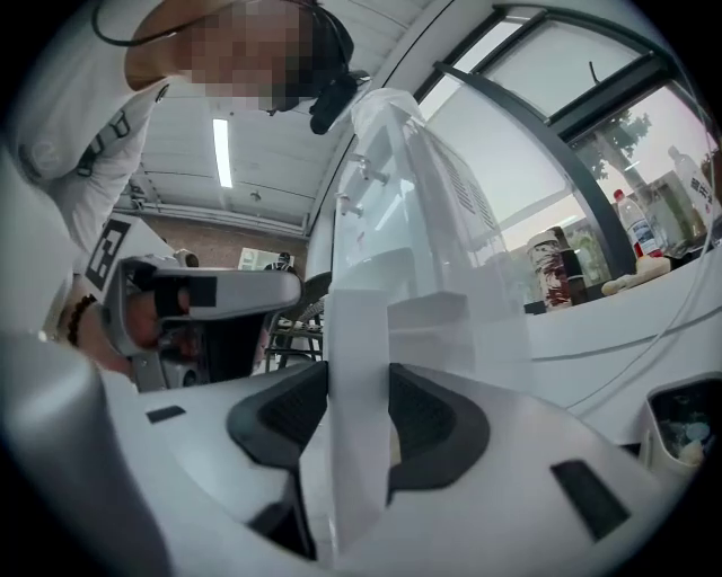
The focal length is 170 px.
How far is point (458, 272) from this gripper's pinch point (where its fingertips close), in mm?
133

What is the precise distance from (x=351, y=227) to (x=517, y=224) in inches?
27.63

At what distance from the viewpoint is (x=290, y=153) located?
2067mm

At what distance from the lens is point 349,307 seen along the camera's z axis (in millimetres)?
104

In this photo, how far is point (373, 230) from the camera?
317 mm

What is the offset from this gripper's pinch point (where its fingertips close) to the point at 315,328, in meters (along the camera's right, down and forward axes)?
(-0.168, 0.113, 0.509)

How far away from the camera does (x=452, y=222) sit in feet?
0.600

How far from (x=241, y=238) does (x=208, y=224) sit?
2.834 feet

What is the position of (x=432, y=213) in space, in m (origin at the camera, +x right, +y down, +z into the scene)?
(0.075, -0.075, 0.165)

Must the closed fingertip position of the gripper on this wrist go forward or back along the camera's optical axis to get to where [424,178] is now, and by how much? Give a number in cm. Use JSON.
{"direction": "forward", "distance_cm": 7.8}

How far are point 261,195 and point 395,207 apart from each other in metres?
3.579

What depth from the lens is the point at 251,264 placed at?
284.1 centimetres

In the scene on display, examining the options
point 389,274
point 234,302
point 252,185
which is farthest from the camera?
point 252,185

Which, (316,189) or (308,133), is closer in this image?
(308,133)

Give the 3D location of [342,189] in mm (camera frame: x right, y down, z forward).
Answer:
(-55, -268, 446)

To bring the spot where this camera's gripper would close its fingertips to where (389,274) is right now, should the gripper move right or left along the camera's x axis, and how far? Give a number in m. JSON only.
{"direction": "right", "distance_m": 0.038}

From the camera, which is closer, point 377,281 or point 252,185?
point 377,281

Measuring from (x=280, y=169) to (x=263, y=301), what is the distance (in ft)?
10.336

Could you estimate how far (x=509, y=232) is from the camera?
58.4 cm

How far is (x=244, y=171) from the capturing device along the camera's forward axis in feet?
7.280

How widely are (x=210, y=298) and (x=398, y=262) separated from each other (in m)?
0.169

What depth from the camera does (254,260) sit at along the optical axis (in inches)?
113.78

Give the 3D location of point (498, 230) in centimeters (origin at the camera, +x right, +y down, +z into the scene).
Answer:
(29.0, -11.5, 29.8)

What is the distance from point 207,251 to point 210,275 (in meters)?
4.027

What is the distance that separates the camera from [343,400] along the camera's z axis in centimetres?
9.2

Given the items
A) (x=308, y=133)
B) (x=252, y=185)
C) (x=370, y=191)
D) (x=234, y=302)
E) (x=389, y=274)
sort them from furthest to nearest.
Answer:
(x=252, y=185), (x=308, y=133), (x=370, y=191), (x=389, y=274), (x=234, y=302)

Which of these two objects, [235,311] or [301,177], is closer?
[235,311]
